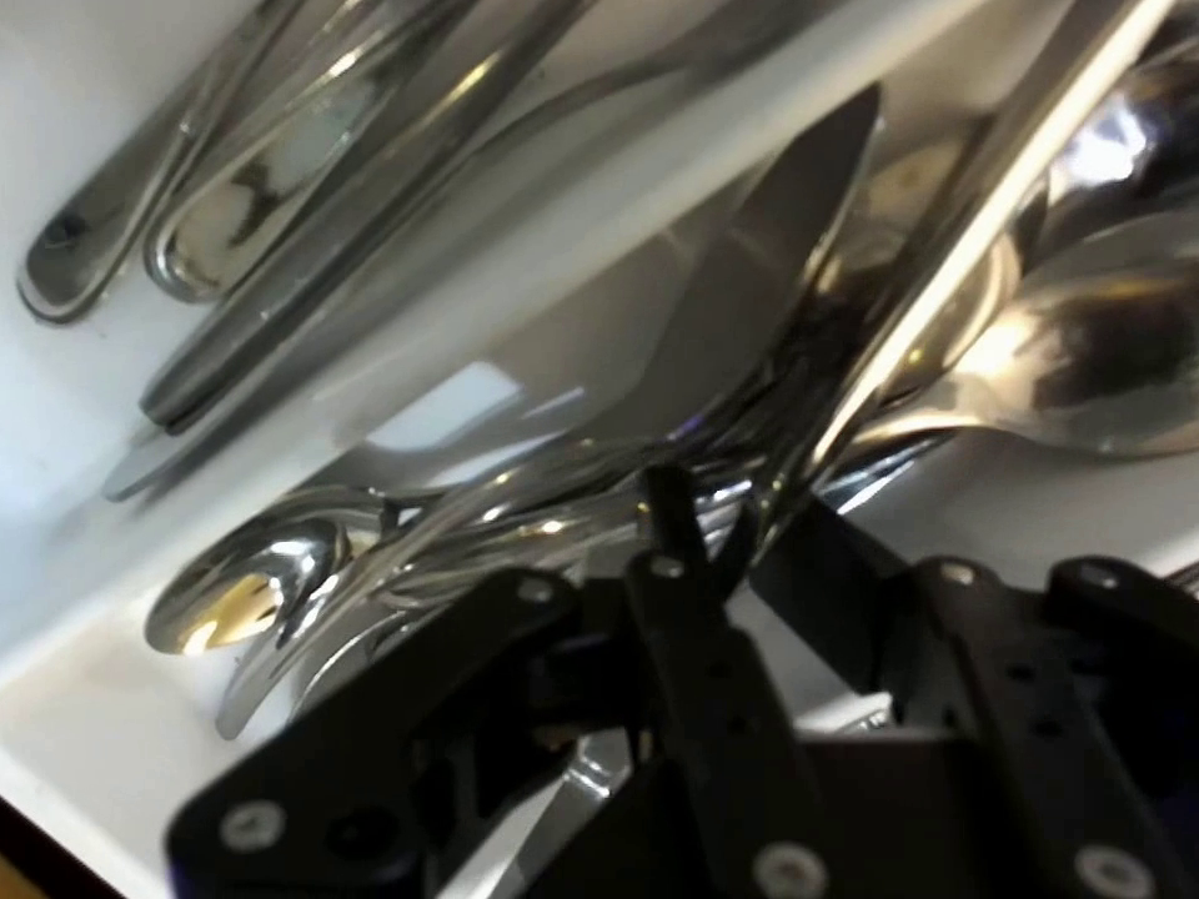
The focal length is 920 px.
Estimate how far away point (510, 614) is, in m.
0.114
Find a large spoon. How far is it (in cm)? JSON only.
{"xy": [1172, 341], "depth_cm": 14.6}
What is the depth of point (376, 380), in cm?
14.7
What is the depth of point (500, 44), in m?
0.154
